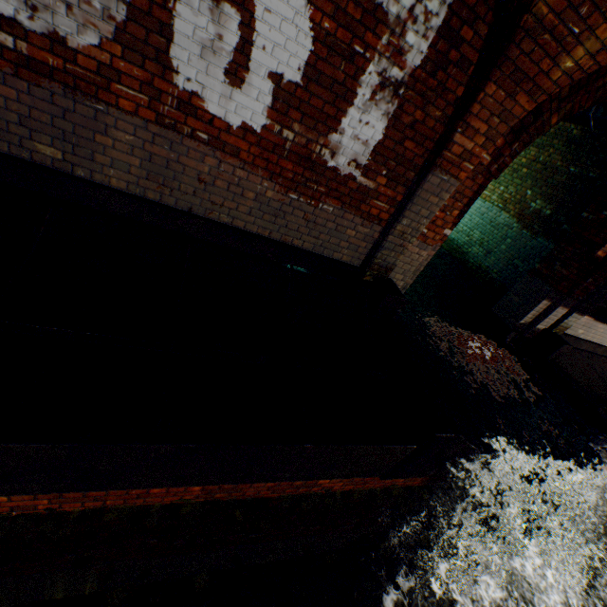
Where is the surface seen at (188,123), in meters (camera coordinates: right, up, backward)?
(-1.10, 1.71, -2.89)

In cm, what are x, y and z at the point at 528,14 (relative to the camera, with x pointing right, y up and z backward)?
(187, 240, -252)

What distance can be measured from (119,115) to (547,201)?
8411 mm

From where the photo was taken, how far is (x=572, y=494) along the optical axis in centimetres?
807

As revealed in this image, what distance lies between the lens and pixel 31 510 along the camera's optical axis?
8.03 ft

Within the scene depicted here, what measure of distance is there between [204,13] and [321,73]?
3.51ft

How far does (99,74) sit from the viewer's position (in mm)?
2535

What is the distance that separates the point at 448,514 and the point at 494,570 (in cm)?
355

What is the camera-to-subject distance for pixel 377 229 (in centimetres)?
411

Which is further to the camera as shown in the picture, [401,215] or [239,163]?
[401,215]

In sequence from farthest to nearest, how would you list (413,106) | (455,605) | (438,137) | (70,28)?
(455,605) > (438,137) > (413,106) > (70,28)

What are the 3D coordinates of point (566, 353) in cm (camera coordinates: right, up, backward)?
(601, -114, -693)

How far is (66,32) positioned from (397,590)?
32.4 ft

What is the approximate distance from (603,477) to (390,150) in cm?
846

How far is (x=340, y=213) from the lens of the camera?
3832mm

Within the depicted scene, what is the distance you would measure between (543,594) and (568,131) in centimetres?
1154

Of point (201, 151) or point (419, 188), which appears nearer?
point (201, 151)

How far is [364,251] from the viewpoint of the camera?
169 inches

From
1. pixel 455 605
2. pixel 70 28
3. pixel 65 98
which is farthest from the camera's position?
pixel 455 605

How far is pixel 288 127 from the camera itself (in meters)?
3.09

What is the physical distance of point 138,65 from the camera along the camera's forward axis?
101 inches

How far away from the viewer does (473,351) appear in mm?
6207

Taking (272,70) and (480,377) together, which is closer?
(272,70)
